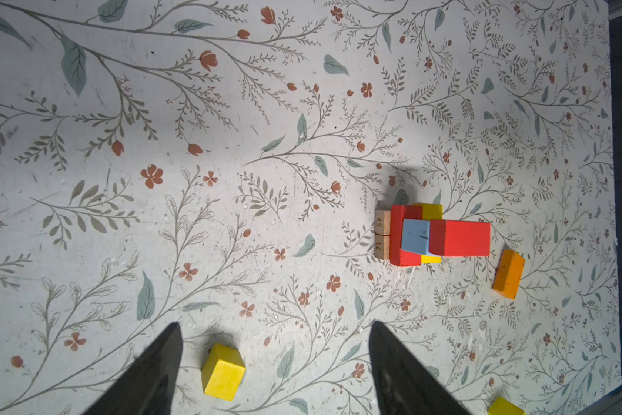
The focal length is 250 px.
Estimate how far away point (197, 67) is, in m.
0.216
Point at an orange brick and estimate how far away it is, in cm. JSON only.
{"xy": [508, 278], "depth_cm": 34.5}
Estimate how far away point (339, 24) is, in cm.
26.9
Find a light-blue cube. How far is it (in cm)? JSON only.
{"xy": [416, 228], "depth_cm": 24.1}
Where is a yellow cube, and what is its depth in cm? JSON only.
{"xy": [224, 368], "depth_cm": 19.5}
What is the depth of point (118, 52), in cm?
19.5
